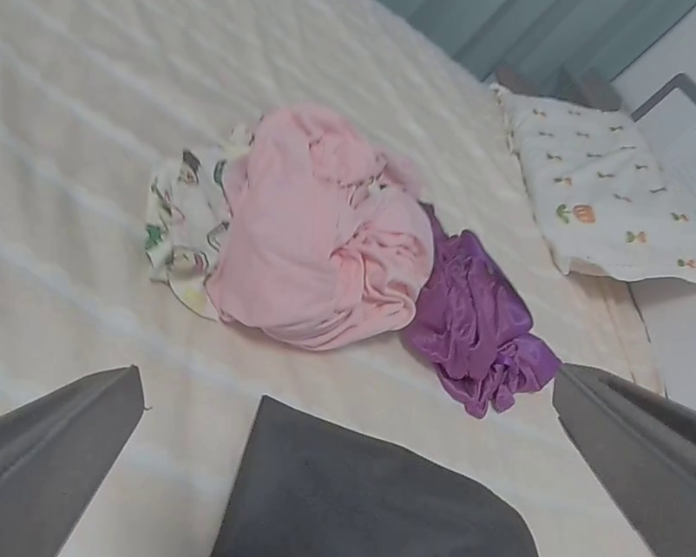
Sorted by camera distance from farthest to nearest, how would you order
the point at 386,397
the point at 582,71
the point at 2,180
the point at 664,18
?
the point at 582,71, the point at 664,18, the point at 386,397, the point at 2,180

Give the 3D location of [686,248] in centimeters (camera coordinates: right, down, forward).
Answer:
(66.9, -2.4, 77.6)

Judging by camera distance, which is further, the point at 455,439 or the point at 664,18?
the point at 664,18

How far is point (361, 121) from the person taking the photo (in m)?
0.652

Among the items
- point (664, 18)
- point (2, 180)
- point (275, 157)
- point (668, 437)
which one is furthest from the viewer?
point (664, 18)

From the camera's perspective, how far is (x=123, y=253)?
33.2 cm

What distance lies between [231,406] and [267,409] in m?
0.027

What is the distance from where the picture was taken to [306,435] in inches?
13.61

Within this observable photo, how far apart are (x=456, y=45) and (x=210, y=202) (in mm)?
1374

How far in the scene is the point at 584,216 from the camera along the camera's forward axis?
811mm

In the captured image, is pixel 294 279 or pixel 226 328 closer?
pixel 294 279

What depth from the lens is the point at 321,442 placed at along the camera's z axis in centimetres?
34.8

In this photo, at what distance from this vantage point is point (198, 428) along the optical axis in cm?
31.3

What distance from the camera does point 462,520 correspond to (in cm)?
37.4

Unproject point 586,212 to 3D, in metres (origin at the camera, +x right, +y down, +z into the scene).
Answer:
(0.464, -0.109, 0.815)

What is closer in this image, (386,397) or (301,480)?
(301,480)

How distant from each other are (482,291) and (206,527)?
14.09 inches

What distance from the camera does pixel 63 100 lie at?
1.135 ft

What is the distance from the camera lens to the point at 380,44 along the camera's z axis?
34.74 inches

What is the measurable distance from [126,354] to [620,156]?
1112 mm

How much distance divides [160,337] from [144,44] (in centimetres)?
34.2

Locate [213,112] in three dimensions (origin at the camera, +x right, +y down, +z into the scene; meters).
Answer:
(-0.150, -0.179, 0.463)

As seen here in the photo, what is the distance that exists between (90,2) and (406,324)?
0.501 m
